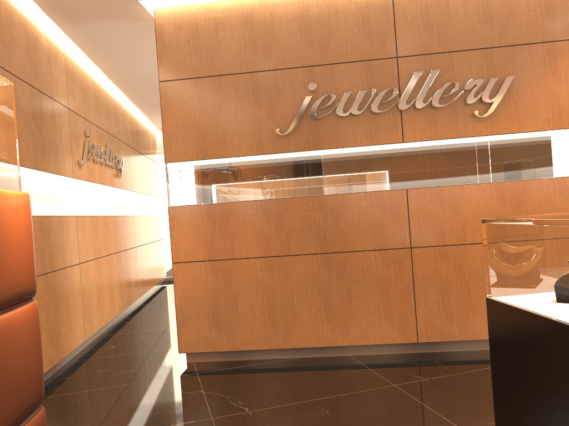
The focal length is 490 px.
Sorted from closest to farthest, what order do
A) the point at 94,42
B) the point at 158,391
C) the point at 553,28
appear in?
the point at 158,391 → the point at 553,28 → the point at 94,42

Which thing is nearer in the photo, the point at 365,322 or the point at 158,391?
the point at 158,391

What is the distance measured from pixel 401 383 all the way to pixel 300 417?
0.91 meters

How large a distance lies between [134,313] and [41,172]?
11.1 ft

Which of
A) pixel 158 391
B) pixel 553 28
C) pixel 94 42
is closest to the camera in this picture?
pixel 158 391

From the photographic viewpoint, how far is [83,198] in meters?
5.57

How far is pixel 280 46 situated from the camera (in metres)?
4.39

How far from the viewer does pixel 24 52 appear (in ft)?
13.9

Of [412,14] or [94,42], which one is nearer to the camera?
[412,14]

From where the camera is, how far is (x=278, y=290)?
441 cm

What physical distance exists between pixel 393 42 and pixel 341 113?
2.52 ft

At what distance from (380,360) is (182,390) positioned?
5.46 ft

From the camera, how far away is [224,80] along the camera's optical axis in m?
4.44

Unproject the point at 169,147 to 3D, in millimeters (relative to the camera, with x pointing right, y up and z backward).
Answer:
(-1047, 596, -4497)

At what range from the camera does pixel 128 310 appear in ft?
24.5

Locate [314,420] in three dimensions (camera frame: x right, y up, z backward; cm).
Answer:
(19, -131, -310)

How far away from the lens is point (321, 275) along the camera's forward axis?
4.37 m

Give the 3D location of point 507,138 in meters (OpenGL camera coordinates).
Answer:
(1.90, 0.64, -4.20)

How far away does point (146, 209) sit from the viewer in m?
9.23

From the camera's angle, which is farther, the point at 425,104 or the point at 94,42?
the point at 94,42

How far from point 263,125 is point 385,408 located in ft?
8.30

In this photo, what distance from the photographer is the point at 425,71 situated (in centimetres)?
426

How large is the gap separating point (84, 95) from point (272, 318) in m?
3.56
